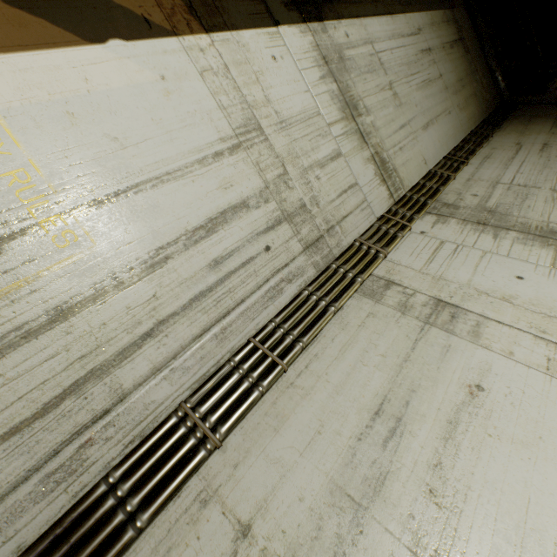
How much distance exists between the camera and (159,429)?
1495 millimetres

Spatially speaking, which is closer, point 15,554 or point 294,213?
point 15,554

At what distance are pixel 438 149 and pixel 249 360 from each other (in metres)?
4.21

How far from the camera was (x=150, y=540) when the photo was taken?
4.04 ft

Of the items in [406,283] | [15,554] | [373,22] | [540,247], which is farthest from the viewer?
[373,22]

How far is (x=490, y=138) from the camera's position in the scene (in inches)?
183

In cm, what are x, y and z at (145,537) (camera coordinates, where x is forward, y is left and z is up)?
(124, 59, -116)

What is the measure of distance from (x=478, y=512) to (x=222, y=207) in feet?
6.96

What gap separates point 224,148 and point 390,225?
5.85 ft

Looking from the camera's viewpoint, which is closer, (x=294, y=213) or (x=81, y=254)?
(x=81, y=254)

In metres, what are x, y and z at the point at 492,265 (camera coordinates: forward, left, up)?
(2.33, -1.78, 0.11)

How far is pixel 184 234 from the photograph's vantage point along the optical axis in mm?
1823

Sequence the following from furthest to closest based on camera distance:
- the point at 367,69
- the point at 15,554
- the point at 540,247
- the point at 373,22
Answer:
the point at 373,22
the point at 367,69
the point at 540,247
the point at 15,554

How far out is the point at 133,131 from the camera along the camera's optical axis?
68.6 inches

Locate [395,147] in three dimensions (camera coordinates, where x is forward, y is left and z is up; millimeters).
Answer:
(3443, -1447, 1619)

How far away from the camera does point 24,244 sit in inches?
54.1

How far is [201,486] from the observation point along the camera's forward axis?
4.48 feet

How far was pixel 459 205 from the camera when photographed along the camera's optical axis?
10.2ft

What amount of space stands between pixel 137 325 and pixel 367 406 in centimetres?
139

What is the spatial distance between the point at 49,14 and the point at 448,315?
10.1ft

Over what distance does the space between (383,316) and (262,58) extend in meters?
2.41

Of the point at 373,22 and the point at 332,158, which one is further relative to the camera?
the point at 373,22

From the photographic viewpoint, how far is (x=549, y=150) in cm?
401
